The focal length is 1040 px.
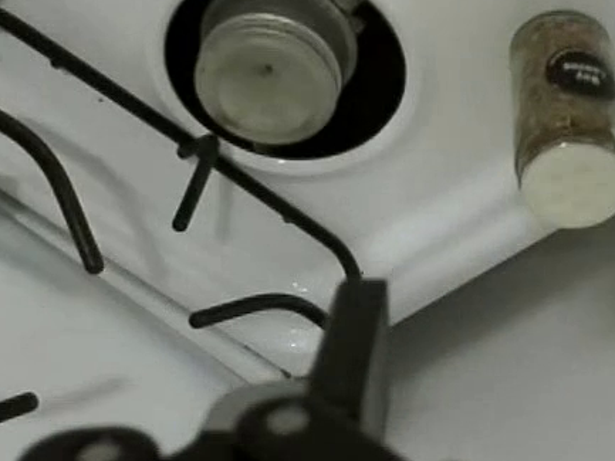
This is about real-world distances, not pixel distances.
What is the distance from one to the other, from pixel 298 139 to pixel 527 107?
11.0 cm

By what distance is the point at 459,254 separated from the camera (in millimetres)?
491

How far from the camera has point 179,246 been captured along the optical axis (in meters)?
0.517

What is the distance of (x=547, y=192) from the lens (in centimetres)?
36.5

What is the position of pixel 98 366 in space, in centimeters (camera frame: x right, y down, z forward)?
(-9.2, 6.2, 49.4)

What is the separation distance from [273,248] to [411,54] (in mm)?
134

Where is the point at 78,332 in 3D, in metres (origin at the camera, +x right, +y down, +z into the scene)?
(-0.101, 0.046, 0.493)

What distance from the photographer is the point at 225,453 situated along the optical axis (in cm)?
11.8

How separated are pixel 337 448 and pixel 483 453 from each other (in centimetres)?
41.9

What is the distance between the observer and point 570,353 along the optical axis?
498mm

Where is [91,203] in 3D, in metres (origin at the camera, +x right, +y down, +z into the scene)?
(-0.096, -0.013, 0.497)

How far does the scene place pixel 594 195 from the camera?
0.362 m

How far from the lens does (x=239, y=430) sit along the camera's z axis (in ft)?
0.382

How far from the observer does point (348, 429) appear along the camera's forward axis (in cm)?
11.5

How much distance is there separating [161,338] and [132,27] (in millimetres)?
157

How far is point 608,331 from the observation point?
0.486 meters

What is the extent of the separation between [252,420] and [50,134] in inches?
15.25
